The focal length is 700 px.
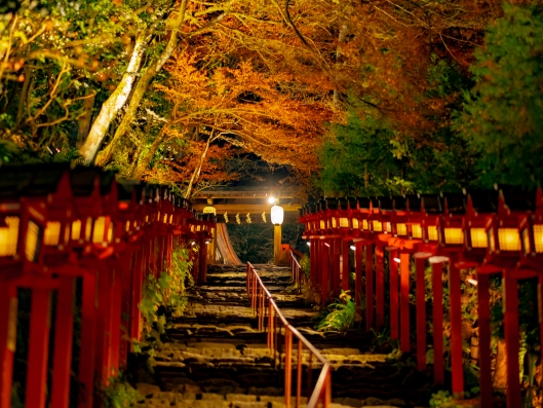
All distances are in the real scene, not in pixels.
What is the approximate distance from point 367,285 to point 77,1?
1007 cm

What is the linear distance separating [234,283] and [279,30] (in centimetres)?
1406

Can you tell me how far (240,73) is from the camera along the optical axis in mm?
24655

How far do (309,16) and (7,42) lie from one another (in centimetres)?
1083

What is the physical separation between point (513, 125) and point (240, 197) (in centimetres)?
2977

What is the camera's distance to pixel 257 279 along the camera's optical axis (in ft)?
61.9

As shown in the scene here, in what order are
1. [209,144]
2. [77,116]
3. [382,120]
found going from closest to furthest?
[77,116] → [382,120] → [209,144]

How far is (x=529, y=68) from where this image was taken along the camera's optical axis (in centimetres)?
999

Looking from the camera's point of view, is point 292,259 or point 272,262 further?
point 272,262

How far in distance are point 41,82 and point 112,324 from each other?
6652 millimetres

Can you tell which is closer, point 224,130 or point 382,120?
point 382,120

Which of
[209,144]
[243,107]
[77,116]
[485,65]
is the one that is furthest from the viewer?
[209,144]

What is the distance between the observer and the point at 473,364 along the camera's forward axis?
1628cm

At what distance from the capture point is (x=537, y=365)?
11.7 meters

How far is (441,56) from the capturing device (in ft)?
58.2

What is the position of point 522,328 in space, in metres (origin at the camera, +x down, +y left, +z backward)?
(2.02, -4.09, -11.45)

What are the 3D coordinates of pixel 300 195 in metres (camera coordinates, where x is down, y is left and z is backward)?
(-0.45, -1.59, -38.81)

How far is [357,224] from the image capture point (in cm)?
1839

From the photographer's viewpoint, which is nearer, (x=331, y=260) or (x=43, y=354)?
(x=43, y=354)

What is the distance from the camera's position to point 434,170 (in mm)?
15565

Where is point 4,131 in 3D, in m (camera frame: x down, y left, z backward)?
(-1.13, 4.15, -10.93)

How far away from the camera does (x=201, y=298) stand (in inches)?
979

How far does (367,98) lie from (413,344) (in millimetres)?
6832
